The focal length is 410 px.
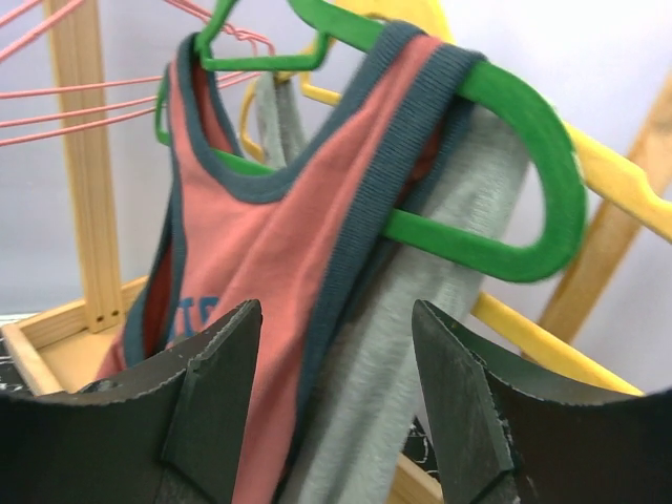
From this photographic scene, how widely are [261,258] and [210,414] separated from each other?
0.292 ft

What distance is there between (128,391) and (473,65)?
134 millimetres

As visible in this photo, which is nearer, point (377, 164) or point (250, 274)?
point (377, 164)

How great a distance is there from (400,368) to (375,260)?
4.8 cm

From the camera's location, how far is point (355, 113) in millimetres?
162

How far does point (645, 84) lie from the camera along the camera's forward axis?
0.26 m

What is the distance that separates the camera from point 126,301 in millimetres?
623

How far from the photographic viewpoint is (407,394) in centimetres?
17.9

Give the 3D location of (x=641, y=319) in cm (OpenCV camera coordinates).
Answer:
(20.3, 4.3, 27.4)

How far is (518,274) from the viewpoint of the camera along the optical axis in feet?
0.45

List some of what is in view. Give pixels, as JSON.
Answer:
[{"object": "green hanger", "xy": [525, 135]}]

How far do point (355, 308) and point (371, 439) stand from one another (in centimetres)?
6.2

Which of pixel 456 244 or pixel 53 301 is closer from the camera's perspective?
pixel 456 244

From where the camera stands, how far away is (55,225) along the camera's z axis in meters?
0.62

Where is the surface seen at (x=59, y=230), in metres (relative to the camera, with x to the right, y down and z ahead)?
(-0.433, -0.040, 0.628)

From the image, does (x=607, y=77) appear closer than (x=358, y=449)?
No

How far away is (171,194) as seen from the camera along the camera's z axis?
0.34 metres

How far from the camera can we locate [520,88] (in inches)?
4.99
